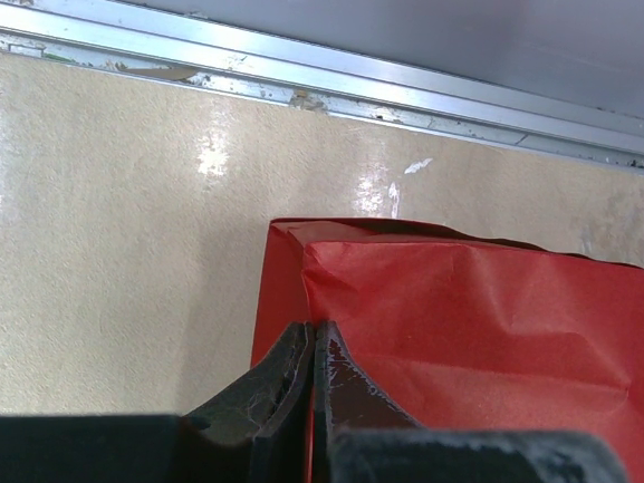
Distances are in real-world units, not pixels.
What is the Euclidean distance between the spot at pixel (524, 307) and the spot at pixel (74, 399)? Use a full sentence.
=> A string stretched from the spot at pixel (524, 307) to the spot at pixel (74, 399) would measure 190 mm.
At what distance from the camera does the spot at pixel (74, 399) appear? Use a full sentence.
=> The depth of the spot at pixel (74, 399) is 197 mm.
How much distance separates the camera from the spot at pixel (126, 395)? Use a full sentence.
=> The z-distance from the camera to the spot at pixel (126, 395) is 202 mm.
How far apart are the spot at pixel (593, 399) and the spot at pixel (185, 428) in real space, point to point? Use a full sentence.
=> The vector from the spot at pixel (593, 399) to the spot at pixel (185, 428) has a length of 226 mm.
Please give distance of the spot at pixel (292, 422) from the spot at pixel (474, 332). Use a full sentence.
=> A string stretched from the spot at pixel (292, 422) to the spot at pixel (474, 332) would measure 138 mm.
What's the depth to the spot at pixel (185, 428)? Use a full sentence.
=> The distance between the camera and the spot at pixel (185, 428) comes out to 34 mm.
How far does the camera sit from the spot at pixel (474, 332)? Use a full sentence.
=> The distance between the camera and the spot at pixel (474, 332) comes out to 196 mm.
